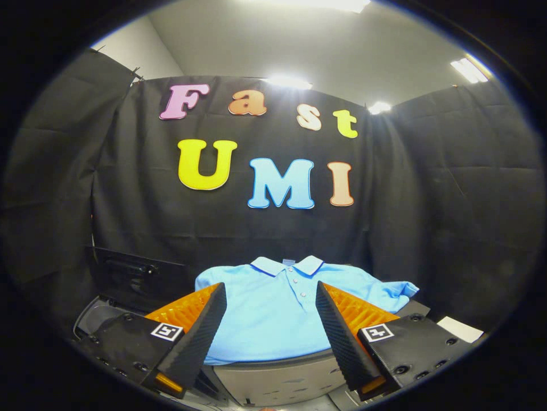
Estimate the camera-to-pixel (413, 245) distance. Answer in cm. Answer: 80.6
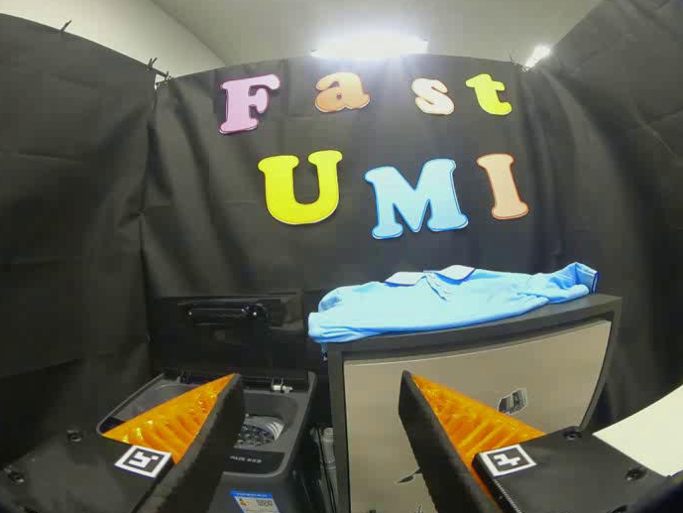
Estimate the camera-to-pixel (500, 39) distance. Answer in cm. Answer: 186.9
